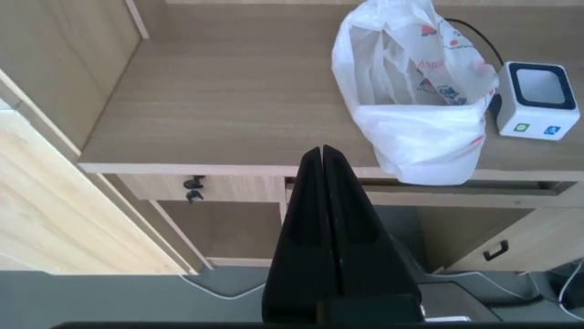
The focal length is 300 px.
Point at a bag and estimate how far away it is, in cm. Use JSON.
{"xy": [415, 87], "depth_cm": 55.1}
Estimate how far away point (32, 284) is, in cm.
104.0
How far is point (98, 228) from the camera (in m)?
0.666
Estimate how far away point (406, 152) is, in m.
0.399
